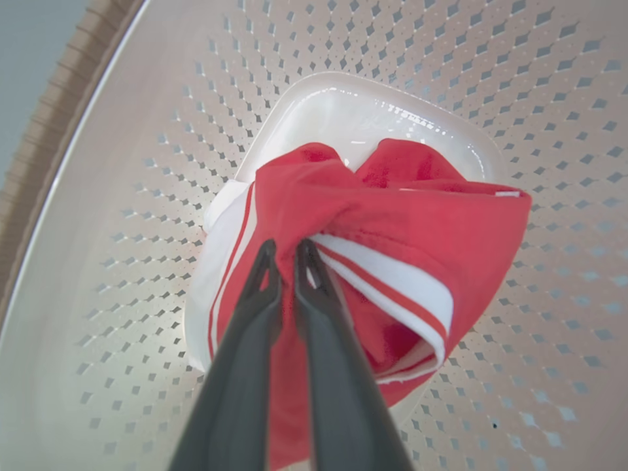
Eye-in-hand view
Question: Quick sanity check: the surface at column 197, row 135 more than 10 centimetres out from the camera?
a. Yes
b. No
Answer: a

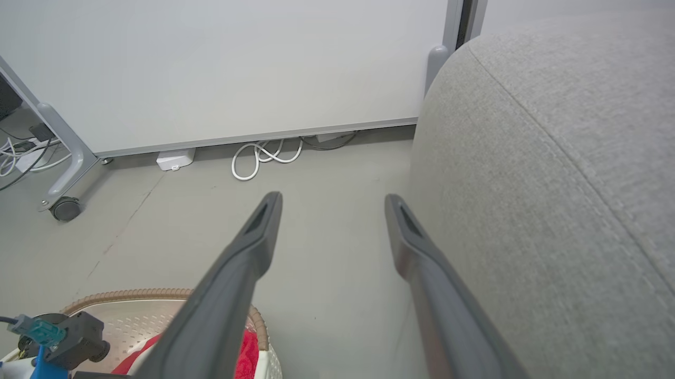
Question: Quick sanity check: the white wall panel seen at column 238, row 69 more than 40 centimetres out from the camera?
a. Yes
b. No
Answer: a

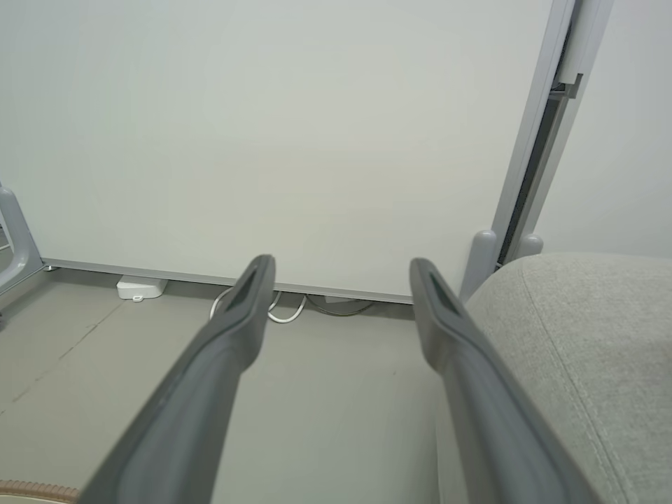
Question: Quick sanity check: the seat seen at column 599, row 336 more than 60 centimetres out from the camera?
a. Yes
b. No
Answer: b

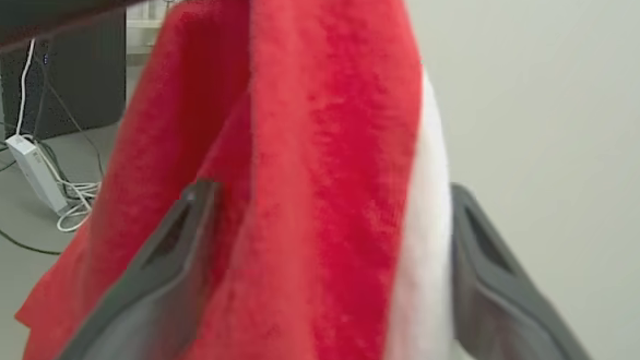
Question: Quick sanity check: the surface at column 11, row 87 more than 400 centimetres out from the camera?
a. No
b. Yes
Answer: a

